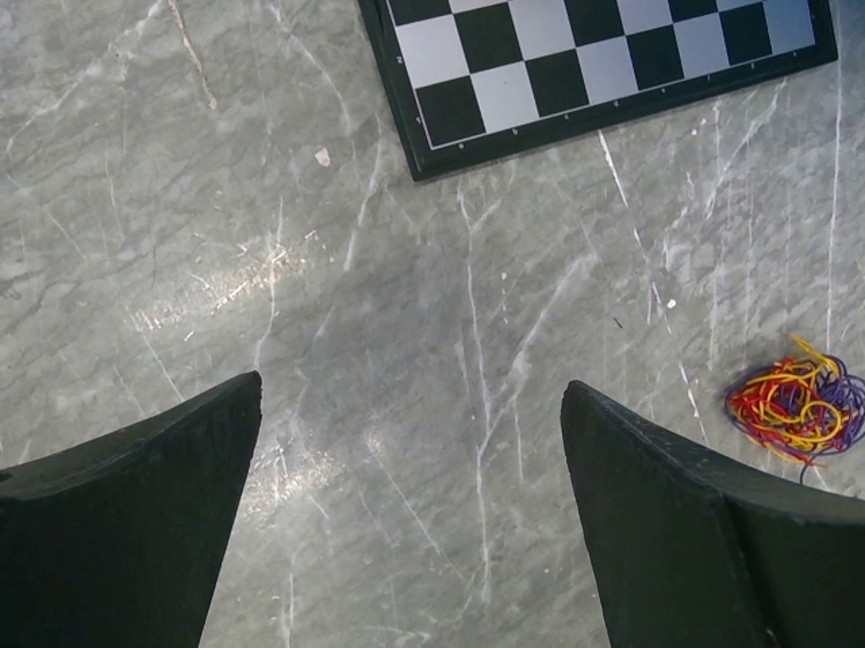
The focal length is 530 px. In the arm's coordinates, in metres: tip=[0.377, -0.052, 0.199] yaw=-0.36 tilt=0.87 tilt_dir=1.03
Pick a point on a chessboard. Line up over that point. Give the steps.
Chessboard: pixel (491, 80)
Going straight down, the gripper lands at: (362, 347)
Error right in the picture ≈ 0.074 m
Error up in the picture ≈ 0.161 m
Picture right, in the arm's axes = (cos(yaw), sin(yaw)) = (cos(-0.36), sin(-0.36)) = (0.936, -0.352)
Picture up, in the arm's axes = (-sin(yaw), cos(yaw)) = (0.352, 0.936)
Move = error right × picture right + error up × picture up = 0.074 × (0.936, -0.352) + 0.161 × (0.352, 0.936) = (0.126, 0.125) m
Goal = tip + move = (0.377, -0.052) + (0.126, 0.125) = (0.503, 0.073) m
Length of the move = √(0.126² + 0.125²) = 0.177 m
Already lined up (within 0.02 m)? 0.177 ≥ 0.02, so no
